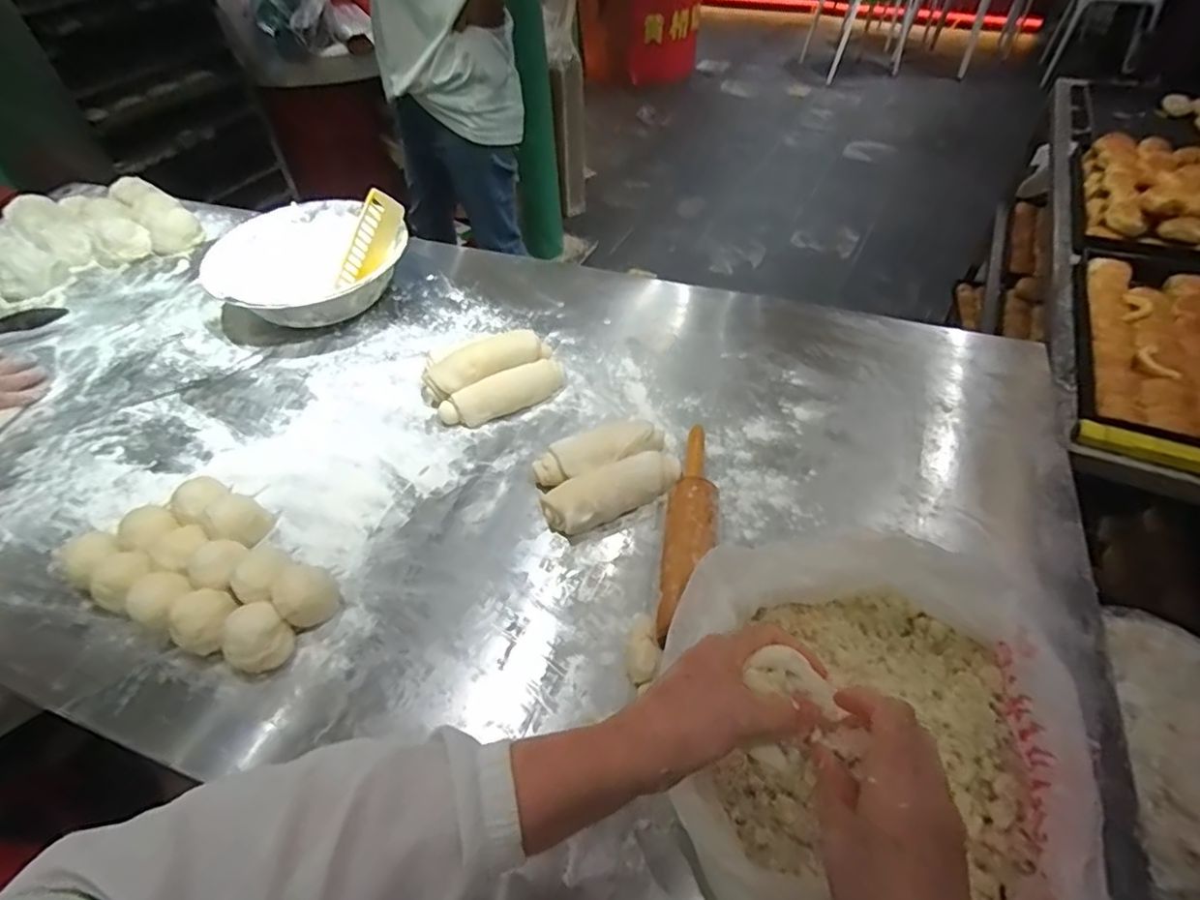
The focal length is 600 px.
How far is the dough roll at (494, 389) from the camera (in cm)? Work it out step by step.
Endpoints: (439, 417), (565, 371)
True span ≈ 16.5 cm
Span in the image = sqrt((565 - 439)^2 + (417 - 371)^2) = 134 px
Depth = focal length * true span / span in the image = 600 * 16.5 / 134 = 73.9 cm
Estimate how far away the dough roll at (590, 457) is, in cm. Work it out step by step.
Endpoints: (533, 473), (659, 429)
True span ≈ 14.8 cm
Span in the image = sqrt((659 - 533)^2 + (473 - 429)^2) = 133 px
Depth = focal length * true span / span in the image = 600 * 14.8 / 133 = 66.8 cm
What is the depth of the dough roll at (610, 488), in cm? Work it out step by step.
Endpoints: (544, 518), (680, 464)
True span ≈ 15.4 cm
Span in the image = sqrt((680 - 544)^2 + (518 - 464)^2) = 146 px
Depth = focal length * true span / span in the image = 600 * 15.4 / 146 = 63.3 cm
